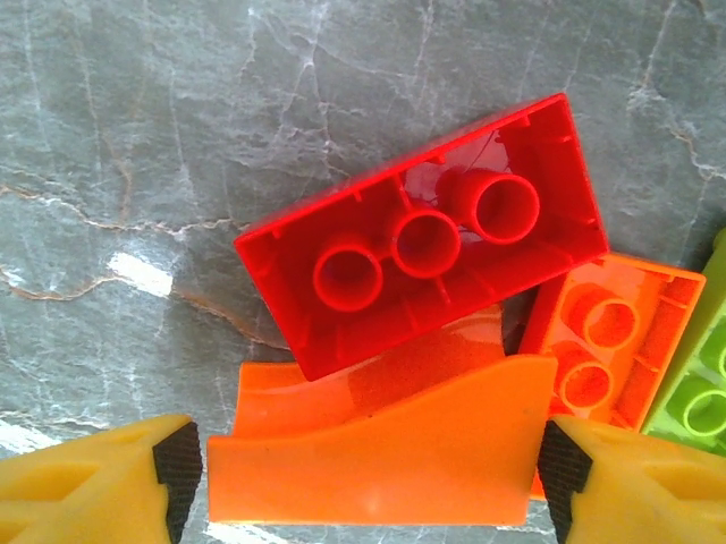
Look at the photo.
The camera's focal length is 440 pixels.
Q: distance camera the surface at x=346, y=20
In centimetres, please. Return JSON.
A: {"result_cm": 9.1}
Q: I'm wondering how far the surface at x=680, y=286 is from the surface at x=227, y=221. In centimetres, please. Return JSON.
A: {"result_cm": 10.4}
Q: Depth of the surface at x=680, y=286 from the viewer, in centimetres? Return JSON.
A: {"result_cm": 10.0}
Q: what depth is the surface at x=38, y=59 at
In centimetres, please. Return JSON.
A: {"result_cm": 8.9}
Q: What distance separates the surface at x=18, y=354 from the camera, in centimetres? Return JSON.
A: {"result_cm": 10.6}
